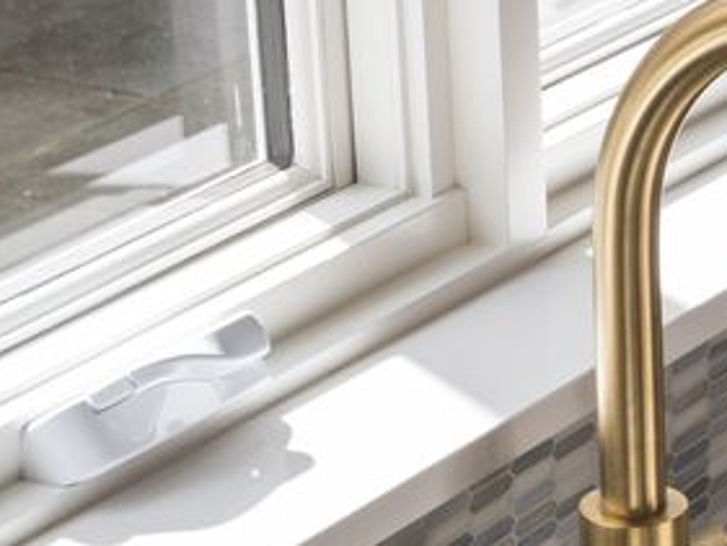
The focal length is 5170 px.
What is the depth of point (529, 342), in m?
2.303
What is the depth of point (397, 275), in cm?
233.8
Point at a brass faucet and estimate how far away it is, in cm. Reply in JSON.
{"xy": [632, 492], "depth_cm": 219.6}
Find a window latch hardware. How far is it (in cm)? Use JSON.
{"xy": [143, 407], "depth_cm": 216.5}
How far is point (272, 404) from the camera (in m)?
2.244
